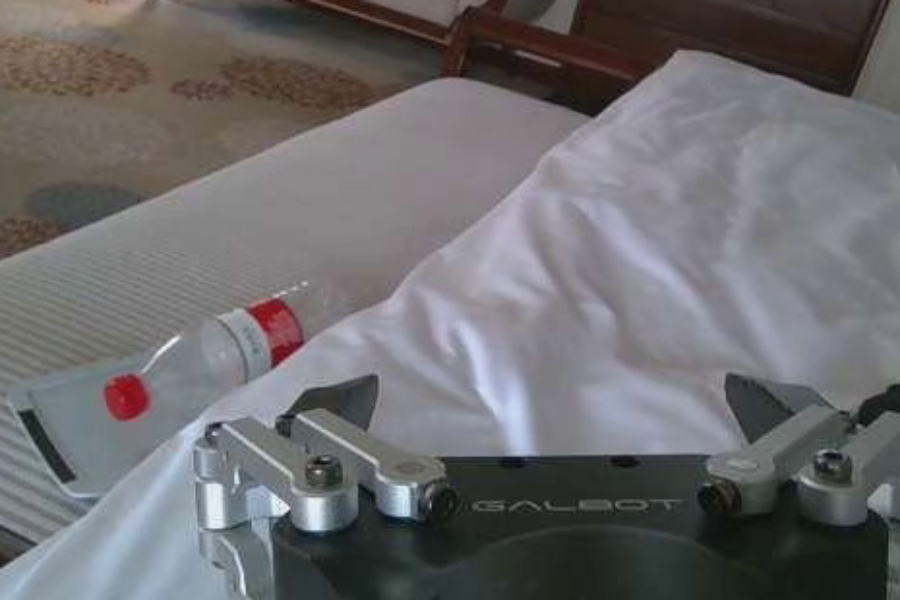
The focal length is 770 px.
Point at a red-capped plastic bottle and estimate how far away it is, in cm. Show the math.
Pixel: (231, 349)
Edges: (117, 419), (327, 286)
Apparent size = √((327 − 117)² + (419 − 286)²) = 249 px
Real size ≈ 20.2 cm
Depth = focal length × real size ÷ apparent size = 770 × 20.2 ÷ 249 = 62.5 cm
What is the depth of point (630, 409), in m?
0.455
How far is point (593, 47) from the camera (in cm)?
172.4
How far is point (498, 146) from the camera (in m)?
1.349
